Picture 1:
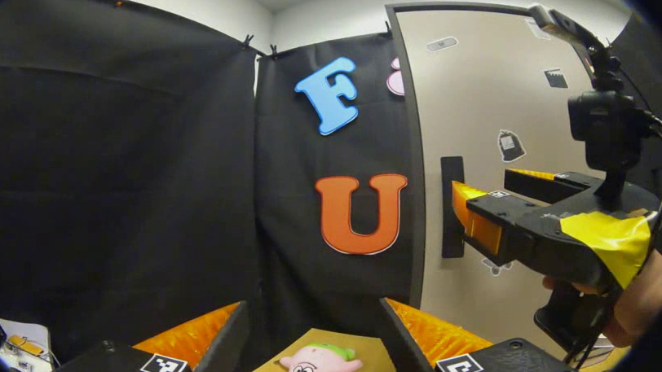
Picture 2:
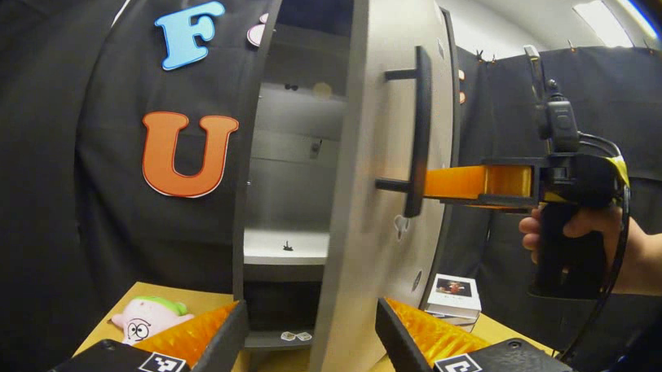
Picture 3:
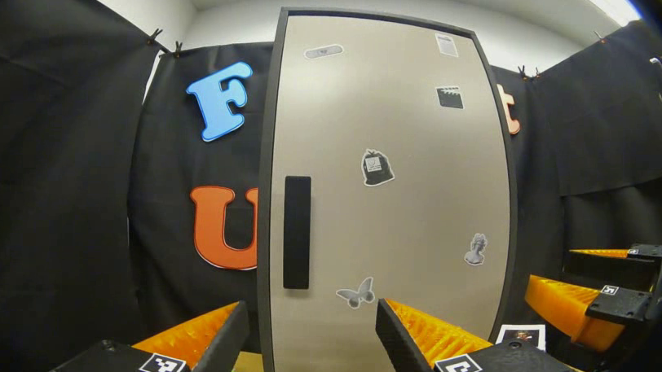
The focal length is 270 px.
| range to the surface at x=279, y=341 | 28.3 centimeters |
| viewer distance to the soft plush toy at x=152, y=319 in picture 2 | 39.1 centimeters |
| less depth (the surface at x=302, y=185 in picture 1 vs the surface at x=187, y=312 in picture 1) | the surface at x=187, y=312 in picture 1 |
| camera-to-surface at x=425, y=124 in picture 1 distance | 35.2 centimeters |
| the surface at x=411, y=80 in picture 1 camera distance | 36.2 centimeters |
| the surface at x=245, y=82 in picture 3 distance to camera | 88.2 centimeters |
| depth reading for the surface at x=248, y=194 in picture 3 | 78.5 centimeters |
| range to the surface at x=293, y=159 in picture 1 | 96.9 centimeters |
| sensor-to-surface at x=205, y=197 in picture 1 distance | 78.4 centimeters |
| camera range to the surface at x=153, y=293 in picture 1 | 57.6 centimeters |
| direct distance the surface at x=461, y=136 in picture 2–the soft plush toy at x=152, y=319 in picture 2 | 134.7 centimeters |
